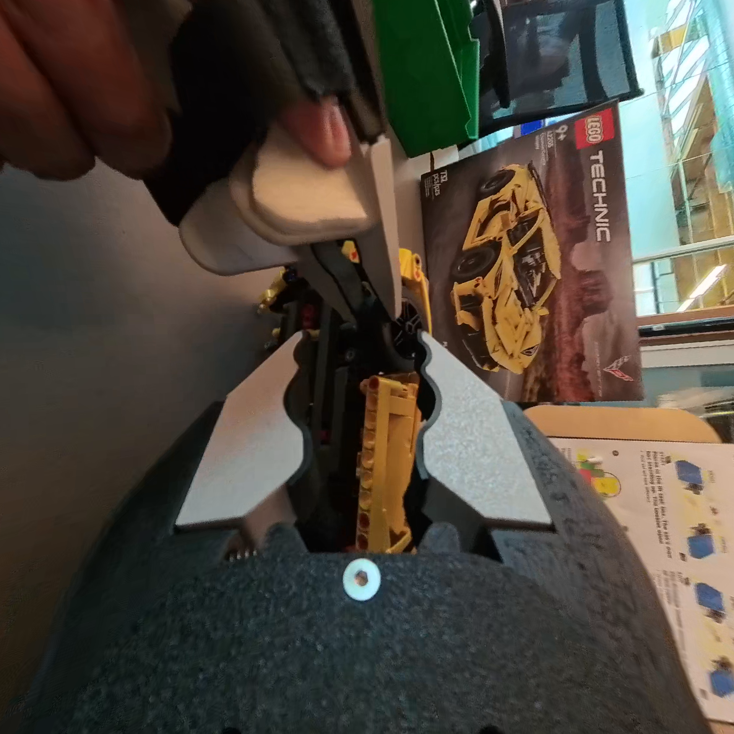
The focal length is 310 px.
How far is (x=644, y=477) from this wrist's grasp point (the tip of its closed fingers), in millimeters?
430

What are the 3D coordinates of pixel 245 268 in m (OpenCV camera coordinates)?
(-0.046, -0.037, 0.116)

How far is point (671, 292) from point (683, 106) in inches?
90.32

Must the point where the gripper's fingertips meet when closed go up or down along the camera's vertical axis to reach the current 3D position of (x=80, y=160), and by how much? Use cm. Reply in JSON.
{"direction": "up", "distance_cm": 4.1}

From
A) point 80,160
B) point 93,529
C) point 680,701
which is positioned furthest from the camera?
point 93,529

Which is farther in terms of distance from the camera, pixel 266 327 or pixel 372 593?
pixel 266 327

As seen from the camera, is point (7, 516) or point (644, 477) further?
point (644, 477)

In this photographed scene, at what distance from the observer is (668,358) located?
2.950 meters

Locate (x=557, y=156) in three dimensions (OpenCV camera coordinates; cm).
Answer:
(25.9, -28.7, 41.9)

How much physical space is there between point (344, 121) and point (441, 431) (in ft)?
0.319

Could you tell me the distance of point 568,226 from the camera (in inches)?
16.32

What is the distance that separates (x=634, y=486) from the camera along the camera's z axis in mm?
374

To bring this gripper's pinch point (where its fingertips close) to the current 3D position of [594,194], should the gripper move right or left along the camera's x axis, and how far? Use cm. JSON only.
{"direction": "right", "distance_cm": 29.7}

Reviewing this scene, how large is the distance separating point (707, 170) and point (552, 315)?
4959 millimetres

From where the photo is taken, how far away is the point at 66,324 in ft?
0.458

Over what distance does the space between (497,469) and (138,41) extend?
0.133m

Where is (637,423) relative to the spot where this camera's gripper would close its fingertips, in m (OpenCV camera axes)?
(0.341, 0.086, 0.235)

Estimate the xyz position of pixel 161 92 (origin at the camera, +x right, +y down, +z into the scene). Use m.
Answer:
(-0.053, -0.071, 0.080)

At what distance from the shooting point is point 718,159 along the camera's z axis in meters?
3.470

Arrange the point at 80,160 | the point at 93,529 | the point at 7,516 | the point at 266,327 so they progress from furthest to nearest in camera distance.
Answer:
1. the point at 266,327
2. the point at 93,529
3. the point at 7,516
4. the point at 80,160

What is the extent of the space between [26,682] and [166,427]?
106mm

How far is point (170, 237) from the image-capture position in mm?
180

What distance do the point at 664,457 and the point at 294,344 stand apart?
18.90 inches

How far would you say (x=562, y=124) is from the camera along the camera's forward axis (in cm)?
41.7

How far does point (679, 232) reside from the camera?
3281 mm

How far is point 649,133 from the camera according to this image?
3435mm

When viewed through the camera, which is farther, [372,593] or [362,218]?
[362,218]
